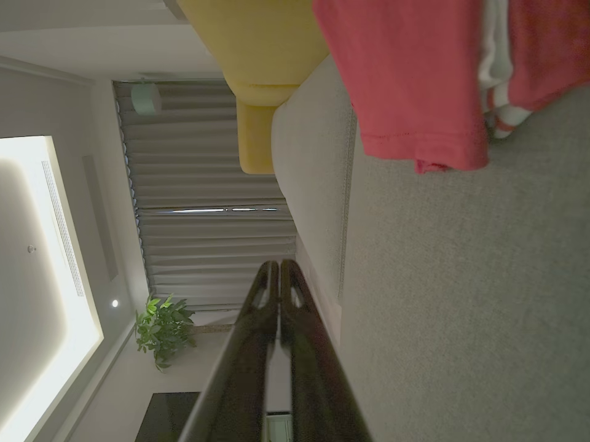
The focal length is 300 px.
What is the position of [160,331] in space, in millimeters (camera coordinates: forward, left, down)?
(3177, 1487, 1221)

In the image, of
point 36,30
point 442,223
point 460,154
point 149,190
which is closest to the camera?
point 460,154

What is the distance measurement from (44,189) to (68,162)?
361mm

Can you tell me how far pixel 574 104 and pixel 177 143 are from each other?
374.4 centimetres

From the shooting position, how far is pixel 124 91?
3.250 metres

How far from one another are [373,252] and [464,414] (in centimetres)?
15.3

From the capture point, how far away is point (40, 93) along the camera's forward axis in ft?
8.120

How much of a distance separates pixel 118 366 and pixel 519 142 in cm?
396.2

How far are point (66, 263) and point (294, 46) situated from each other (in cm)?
318.0

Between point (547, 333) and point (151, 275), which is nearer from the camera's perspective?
point (547, 333)

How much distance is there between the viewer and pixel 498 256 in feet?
0.489

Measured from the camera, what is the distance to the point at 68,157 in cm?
283.4

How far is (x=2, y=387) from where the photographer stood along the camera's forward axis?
204.5 centimetres

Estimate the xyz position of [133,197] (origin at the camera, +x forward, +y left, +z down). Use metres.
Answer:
(3.584, 1.956, -0.289)

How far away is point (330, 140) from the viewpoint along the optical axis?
591mm

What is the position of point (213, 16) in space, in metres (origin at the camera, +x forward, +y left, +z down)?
(0.572, 0.150, -0.376)

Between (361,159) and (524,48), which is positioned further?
(361,159)

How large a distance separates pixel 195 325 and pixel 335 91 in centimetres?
354.4

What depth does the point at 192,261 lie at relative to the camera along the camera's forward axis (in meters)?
3.918

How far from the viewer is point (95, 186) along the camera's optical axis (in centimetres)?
329.9

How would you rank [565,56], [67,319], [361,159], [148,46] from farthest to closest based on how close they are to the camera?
[67,319]
[148,46]
[361,159]
[565,56]

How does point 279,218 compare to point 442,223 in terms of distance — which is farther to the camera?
point 279,218

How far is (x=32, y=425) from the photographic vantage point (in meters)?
2.050
